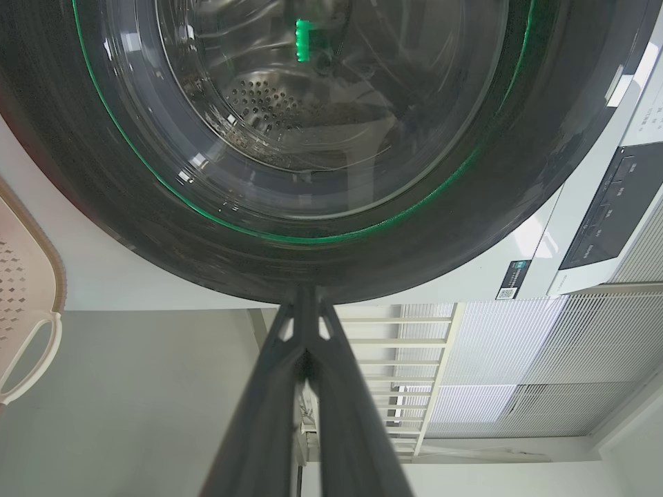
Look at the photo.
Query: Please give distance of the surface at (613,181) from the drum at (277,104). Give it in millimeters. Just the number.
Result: 325
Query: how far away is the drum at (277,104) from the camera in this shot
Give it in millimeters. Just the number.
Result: 312
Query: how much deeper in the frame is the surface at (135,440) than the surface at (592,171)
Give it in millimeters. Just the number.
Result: 379
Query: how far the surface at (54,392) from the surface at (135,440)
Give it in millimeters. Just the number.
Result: 272
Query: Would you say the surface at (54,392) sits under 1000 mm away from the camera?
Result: Yes.
